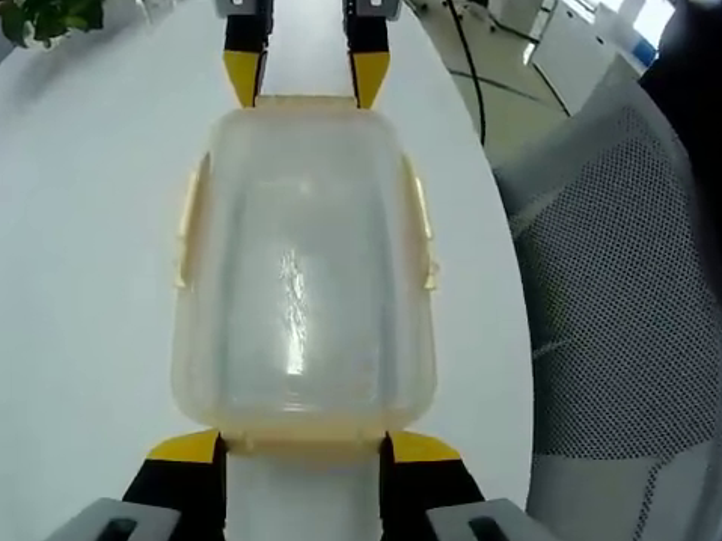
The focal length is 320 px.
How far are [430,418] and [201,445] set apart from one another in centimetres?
14.4

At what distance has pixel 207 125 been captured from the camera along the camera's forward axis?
24.6cm

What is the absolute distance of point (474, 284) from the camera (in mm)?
227

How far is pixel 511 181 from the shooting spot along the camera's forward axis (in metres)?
0.277

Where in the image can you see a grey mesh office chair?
(614, 265)

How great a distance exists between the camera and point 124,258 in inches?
7.40

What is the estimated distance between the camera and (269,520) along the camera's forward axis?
0.143 meters

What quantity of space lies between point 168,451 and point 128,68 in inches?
17.96

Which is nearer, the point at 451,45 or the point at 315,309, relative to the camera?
the point at 315,309

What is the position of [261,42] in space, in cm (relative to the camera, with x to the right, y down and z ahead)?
(-5.1, -13.1, 14.1)

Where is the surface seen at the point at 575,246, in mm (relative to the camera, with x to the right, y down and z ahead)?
(185, -22, 228)

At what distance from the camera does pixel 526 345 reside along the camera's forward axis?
0.706 feet

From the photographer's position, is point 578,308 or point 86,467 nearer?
point 86,467

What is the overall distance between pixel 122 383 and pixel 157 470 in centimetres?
13.6

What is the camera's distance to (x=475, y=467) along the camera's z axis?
17.6cm

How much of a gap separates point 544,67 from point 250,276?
299.3 cm

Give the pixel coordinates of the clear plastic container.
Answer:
[305, 273]

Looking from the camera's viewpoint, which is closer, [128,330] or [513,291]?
[128,330]

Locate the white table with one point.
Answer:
(41, 296)

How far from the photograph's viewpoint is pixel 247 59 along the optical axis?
147mm
